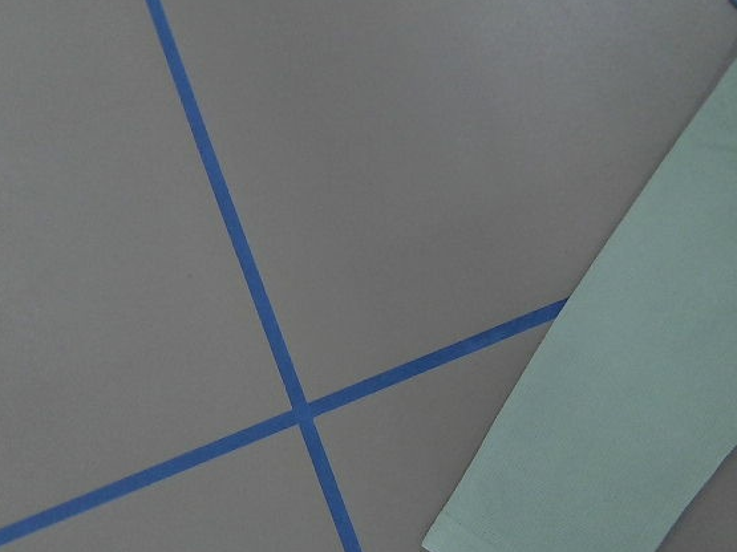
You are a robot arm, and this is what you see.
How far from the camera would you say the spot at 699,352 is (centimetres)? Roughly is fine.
It's roughly 40 cm from the lens.
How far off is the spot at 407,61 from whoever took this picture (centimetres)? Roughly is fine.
45 cm from the camera.
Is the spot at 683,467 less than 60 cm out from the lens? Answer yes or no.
yes
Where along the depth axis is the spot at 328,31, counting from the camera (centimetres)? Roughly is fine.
Roughly 45 cm.
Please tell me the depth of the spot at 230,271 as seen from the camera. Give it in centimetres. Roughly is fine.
Close to 42 cm.
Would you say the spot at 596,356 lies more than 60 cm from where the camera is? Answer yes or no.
no
